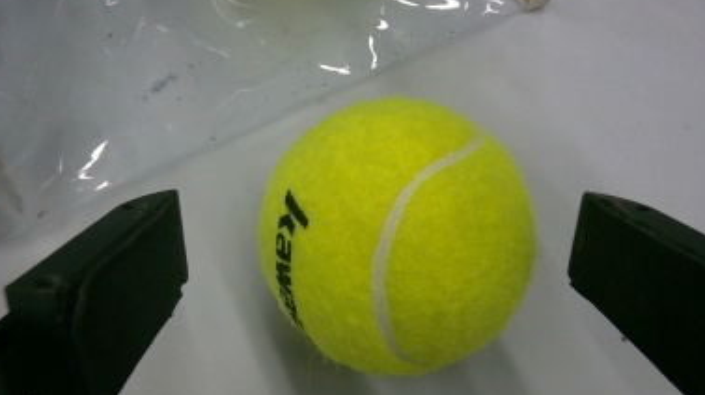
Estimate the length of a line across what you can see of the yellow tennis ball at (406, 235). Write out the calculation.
Physical size ≈ 5.9 cm
Endpoints: (258, 235), (534, 235)
Size in pixels = 534 - 258 = 276 px
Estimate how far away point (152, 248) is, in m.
0.069
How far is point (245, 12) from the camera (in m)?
0.176
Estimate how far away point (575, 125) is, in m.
0.153
